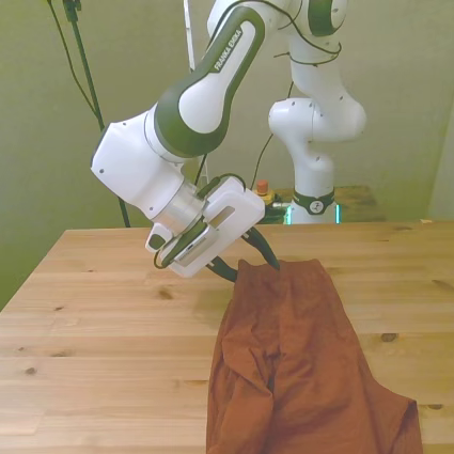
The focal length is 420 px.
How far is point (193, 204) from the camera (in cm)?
64.4
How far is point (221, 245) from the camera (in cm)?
69.5
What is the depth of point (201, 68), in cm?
57.2
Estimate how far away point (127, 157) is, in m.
0.597
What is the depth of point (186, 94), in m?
0.550
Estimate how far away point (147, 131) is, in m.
0.619
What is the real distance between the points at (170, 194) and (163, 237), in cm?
7.9
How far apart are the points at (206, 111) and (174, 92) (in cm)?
4.7
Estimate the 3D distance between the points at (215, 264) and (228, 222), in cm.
9.5
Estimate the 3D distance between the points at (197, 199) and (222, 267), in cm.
14.2
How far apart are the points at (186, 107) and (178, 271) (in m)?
0.292
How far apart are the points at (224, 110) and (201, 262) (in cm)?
25.7
